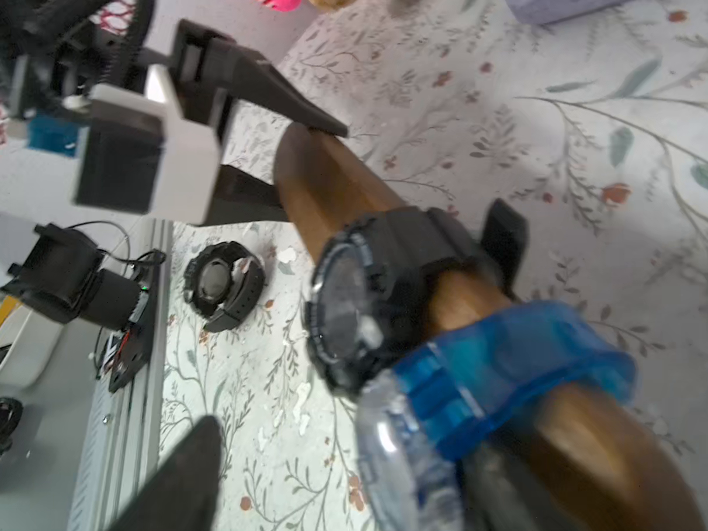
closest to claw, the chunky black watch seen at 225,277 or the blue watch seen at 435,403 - The blue watch
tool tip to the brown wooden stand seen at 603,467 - 2 in
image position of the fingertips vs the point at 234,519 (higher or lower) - Higher
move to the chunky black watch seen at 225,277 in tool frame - 5 in to the left; 5 in down; 10 in forward
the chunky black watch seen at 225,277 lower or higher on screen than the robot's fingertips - Higher
